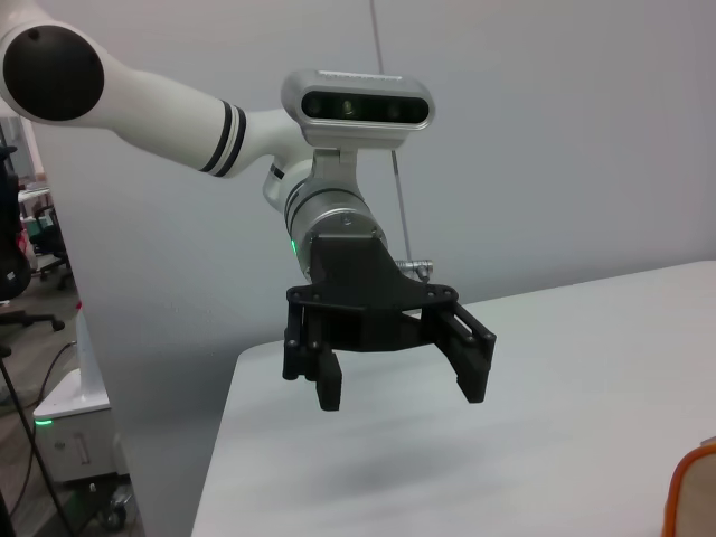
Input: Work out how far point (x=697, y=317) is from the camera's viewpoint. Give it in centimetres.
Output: About 68.0 centimetres
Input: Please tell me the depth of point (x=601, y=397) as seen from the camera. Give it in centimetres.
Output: About 55.2 centimetres
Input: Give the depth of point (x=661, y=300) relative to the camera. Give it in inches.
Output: About 29.1 inches
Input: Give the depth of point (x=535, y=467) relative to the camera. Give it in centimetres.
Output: About 47.3 centimetres
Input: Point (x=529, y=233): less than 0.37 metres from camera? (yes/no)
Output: No
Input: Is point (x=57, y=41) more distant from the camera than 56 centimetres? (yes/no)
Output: No
